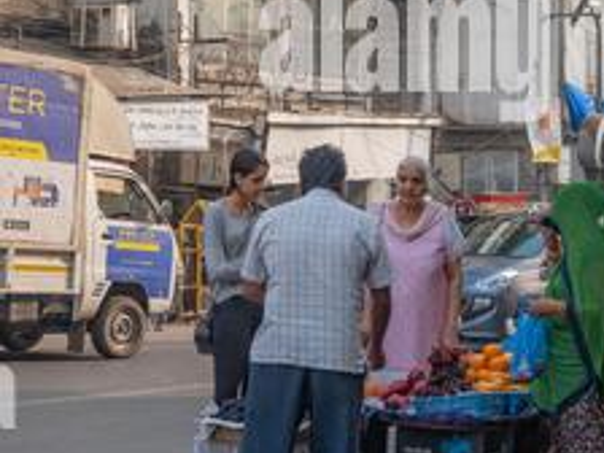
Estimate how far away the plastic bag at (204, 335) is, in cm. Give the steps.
Opposite edges: (203, 311), (203, 354)
Physical size ≈ 24.0 cm
Size in the image = 354 - 311 = 43 px
Focal length ≈ 1450 px
Depth = focal length × physical size / size in the image = 1450 × 24.0 / 43 = 809.3 cm
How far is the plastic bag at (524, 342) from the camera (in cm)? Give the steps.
Opposite edges: (526, 312), (526, 380)
Physical size ≈ 29.8 cm
Size in the image = 380 - 312 = 68 px
Depth = focal length × physical size / size in the image = 1450 × 29.8 / 68 = 635.4 cm
